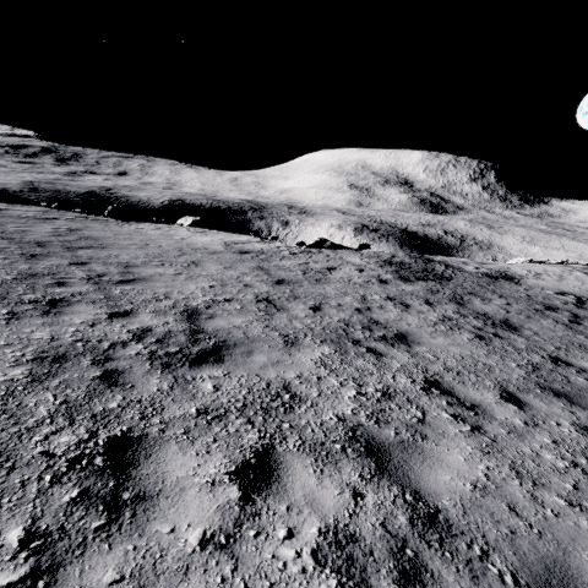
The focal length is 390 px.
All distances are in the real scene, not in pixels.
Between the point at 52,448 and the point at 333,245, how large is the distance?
23.3 meters

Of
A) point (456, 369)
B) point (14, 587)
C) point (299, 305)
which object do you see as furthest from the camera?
point (299, 305)

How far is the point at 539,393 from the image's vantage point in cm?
595

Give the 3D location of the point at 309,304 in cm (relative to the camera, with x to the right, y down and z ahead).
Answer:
(32, 25, 889)

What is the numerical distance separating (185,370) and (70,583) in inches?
109

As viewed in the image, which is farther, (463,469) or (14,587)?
(463,469)

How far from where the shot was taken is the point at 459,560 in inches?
97.0

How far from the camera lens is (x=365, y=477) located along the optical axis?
10.2ft

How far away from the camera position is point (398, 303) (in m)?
10.7

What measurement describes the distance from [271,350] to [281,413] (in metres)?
1.84

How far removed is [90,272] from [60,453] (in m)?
6.68

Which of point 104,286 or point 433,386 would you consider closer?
point 433,386

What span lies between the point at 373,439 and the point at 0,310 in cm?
509

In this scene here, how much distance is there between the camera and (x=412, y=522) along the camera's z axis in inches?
107

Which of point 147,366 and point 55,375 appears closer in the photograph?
point 55,375

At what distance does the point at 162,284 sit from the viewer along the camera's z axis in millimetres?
8399

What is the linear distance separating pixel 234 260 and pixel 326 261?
166 inches

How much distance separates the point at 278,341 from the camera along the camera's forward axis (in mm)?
6159

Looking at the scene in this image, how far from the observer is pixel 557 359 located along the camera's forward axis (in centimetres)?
802

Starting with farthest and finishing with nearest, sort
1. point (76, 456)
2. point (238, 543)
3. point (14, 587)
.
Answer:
point (76, 456) > point (238, 543) > point (14, 587)

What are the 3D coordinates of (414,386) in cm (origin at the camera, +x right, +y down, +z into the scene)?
(157, 123, 526)

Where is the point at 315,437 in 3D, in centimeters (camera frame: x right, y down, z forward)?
(19, 132, 356)

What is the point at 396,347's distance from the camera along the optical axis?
22.9 ft
